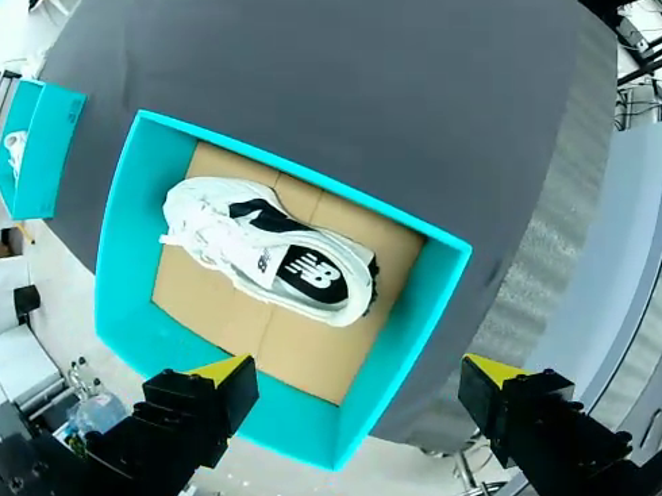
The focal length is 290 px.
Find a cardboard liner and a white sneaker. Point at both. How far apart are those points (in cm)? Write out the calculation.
Cardboard liner: at (247, 333), depth ≈ 38.2 cm
White sneaker: at (276, 252), depth ≈ 27.1 cm
Offset across the image ≈ 14.4 cm
Depth offset = 38.2 − 27.1 = 11.1 cm
Distance = √(offset across the image² + depth offset²) = √(14.4² + 11.1²) = 18.2 cm
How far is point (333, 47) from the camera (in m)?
0.33
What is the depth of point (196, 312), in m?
0.38
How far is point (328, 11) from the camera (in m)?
0.32
